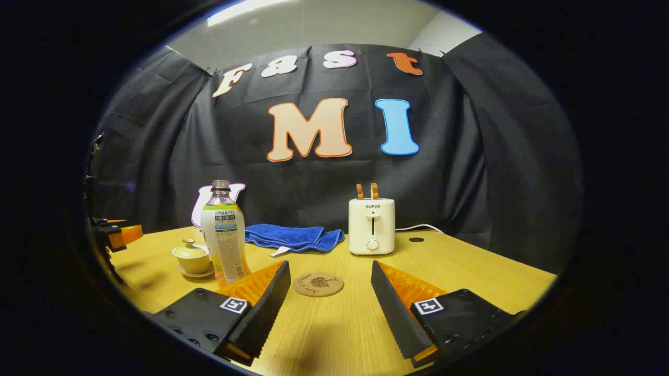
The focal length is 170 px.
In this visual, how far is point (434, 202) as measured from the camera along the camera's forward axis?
685mm

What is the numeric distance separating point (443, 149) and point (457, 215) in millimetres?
371

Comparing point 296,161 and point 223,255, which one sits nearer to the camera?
point 223,255

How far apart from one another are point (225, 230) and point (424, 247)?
1.738 feet

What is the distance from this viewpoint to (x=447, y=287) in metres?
0.21

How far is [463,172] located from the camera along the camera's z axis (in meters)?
0.64

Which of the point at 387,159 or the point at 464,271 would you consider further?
the point at 387,159

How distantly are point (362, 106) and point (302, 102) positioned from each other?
0.30 m

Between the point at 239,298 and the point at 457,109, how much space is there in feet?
3.58

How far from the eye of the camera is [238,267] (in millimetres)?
194

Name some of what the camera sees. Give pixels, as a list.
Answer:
- water bottle (224,235)
- lidded teacup (192,257)

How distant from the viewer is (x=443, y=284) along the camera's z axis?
0.746 feet

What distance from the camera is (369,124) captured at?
0.70m

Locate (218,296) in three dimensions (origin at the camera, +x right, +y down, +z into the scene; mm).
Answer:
(-67, 69, 60)

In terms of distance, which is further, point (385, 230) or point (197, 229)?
point (197, 229)

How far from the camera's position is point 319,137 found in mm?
718

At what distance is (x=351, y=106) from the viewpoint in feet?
2.28

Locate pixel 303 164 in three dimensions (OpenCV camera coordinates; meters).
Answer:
(-0.141, -0.143, 0.749)
